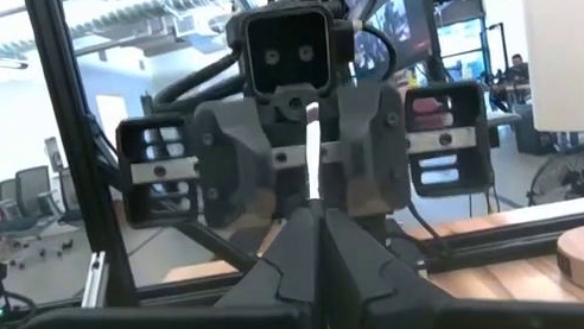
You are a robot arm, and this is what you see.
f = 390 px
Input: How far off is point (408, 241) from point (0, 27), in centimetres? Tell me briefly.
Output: The distance is about 461.2 cm.
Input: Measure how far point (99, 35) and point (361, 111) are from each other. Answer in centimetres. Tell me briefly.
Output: approx 495.0 cm
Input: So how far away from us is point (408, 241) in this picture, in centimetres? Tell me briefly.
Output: That's 54.3 cm.
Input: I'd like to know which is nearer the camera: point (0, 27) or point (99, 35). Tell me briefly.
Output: That's point (0, 27).
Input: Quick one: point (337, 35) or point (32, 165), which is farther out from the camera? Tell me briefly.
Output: I think point (32, 165).
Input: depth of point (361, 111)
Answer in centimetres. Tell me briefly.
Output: Somewhere near 17.1 cm.
